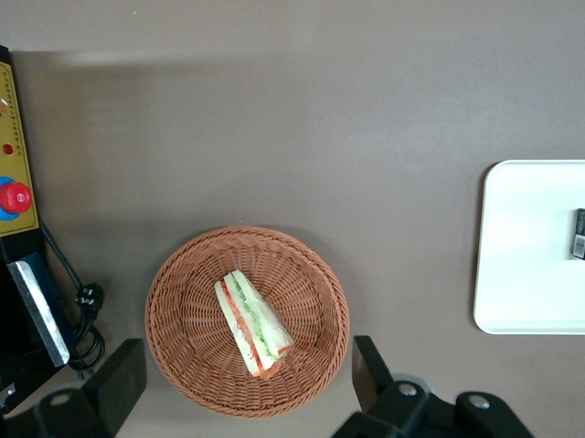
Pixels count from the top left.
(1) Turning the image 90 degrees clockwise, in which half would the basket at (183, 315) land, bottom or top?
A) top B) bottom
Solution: A)
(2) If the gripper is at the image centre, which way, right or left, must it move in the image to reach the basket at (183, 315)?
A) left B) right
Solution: A)
